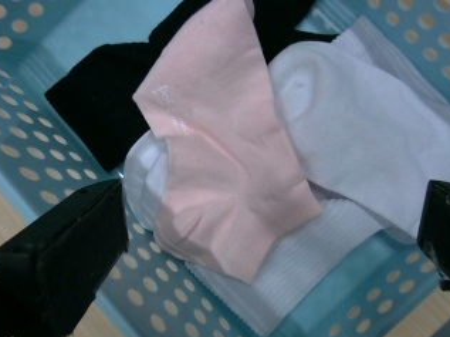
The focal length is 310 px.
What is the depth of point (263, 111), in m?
0.172
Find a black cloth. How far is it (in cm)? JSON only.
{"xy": [90, 95], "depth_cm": 20.3}
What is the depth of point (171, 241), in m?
0.181
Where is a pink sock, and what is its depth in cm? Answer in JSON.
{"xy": [237, 199], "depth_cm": 18.1}
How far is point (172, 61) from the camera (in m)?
0.168
